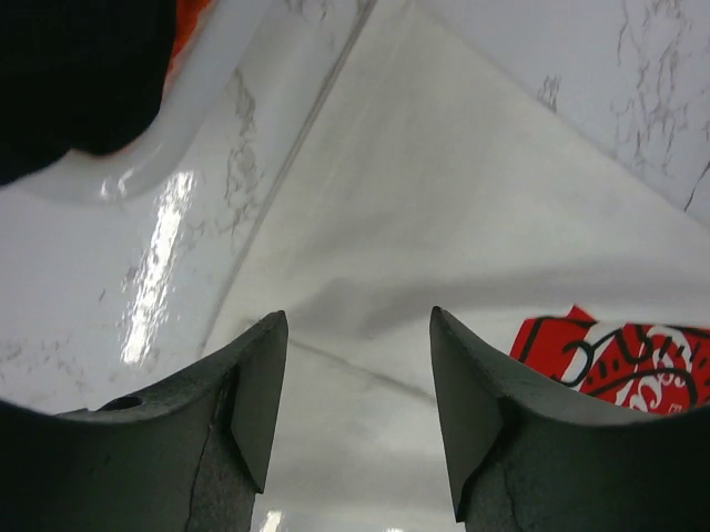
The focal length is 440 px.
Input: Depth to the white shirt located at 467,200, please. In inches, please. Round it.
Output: 12
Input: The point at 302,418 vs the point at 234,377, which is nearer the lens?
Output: point at 234,377
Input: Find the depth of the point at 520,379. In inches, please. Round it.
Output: 3
